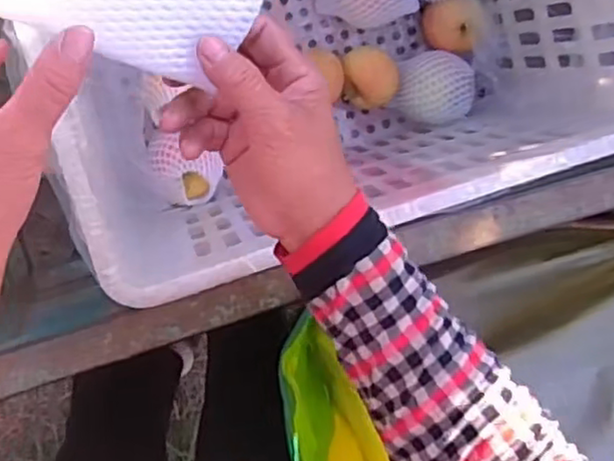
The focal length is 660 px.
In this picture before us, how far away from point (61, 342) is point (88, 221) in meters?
0.108

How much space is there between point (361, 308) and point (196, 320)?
0.223m

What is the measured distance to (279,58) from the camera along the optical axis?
14.18 inches

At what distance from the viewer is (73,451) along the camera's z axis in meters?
0.955

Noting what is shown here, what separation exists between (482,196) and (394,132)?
292mm

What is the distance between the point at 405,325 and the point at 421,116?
0.487 meters

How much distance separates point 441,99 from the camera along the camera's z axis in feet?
2.619

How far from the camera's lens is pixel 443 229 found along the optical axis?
0.607 metres

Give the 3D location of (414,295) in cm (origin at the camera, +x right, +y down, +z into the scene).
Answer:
(5.6, 3.3, 37.4)

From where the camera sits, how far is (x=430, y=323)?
1.226ft

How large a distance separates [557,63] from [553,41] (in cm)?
2.5

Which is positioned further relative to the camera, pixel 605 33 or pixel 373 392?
pixel 605 33

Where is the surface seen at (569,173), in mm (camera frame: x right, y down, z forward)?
(228, -54, 611)

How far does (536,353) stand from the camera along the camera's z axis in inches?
43.95

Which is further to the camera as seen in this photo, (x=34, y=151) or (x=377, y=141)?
(x=377, y=141)

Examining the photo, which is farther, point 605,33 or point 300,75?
point 605,33

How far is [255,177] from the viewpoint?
0.365m

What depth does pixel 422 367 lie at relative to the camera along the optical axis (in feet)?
1.224

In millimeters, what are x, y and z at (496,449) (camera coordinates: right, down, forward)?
(94, 110, 372)

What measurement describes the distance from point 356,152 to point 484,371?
445 mm

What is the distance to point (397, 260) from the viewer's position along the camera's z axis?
372mm

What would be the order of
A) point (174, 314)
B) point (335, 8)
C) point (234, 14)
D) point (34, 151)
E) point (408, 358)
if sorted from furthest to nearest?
point (335, 8) → point (174, 314) → point (408, 358) → point (234, 14) → point (34, 151)

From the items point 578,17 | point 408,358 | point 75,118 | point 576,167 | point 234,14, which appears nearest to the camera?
point 234,14
